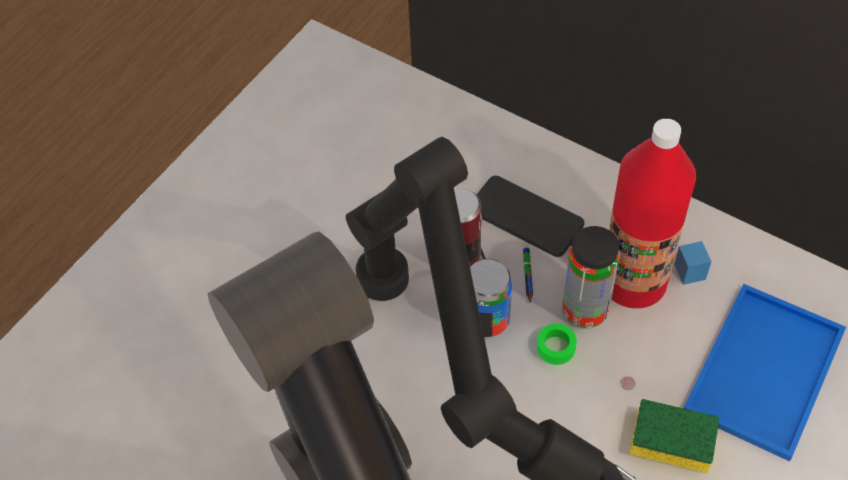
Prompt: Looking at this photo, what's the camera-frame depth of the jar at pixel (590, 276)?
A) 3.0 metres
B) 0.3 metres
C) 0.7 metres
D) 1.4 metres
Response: D

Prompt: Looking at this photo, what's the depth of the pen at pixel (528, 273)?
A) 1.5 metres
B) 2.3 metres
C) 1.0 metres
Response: A

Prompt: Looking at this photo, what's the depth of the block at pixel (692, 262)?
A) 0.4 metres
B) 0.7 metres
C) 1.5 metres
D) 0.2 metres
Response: C

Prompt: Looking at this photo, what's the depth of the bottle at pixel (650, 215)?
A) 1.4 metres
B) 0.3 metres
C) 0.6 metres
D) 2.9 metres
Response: A

